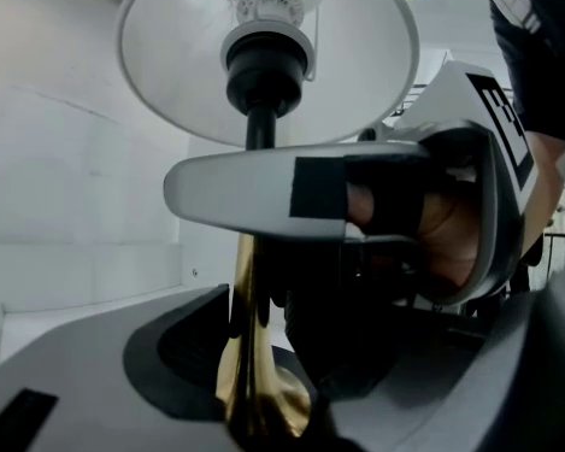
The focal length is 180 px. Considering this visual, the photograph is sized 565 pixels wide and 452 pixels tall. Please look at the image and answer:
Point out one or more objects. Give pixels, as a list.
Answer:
- gold stem (257, 415)

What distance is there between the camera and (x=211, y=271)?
11.98 inches

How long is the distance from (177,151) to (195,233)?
16.8cm

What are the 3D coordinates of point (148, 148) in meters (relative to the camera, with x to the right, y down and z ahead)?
(-0.231, -0.128, 0.244)

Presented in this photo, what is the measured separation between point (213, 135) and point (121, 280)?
27.7 centimetres

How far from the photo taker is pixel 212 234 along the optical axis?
0.975ft

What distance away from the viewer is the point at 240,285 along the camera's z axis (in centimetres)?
10.0

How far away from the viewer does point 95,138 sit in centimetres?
16.1

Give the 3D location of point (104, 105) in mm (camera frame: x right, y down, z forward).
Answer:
(-268, -173, 157)

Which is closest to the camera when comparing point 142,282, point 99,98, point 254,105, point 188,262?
point 254,105

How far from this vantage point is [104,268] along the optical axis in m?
0.201

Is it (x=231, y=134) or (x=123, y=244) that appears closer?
(x=231, y=134)

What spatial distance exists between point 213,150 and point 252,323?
0.964 feet

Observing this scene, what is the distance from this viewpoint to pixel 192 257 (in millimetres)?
318

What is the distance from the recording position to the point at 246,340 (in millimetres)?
100

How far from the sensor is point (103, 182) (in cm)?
18.6

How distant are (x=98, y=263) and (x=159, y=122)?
264 millimetres
